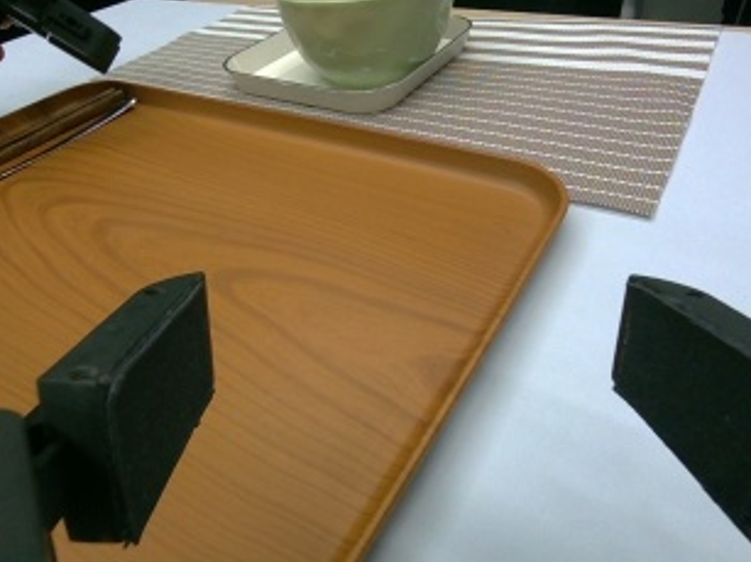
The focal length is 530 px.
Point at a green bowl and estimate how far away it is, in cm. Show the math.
Location: (365, 20)
Edge pixels: (287, 31), (443, 31)
Apparent size = 443 - 287 = 156 px
True size: about 9.9 cm
Depth = focal length * true size / apparent size = 530 * 9.9 / 156 = 33.6 cm
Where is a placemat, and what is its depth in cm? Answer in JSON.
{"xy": [566, 91], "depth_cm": 33.1}
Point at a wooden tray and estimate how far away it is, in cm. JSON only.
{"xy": [365, 238], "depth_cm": 23.8}
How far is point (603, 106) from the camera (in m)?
0.312
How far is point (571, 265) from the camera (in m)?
0.217
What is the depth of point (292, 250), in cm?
23.6
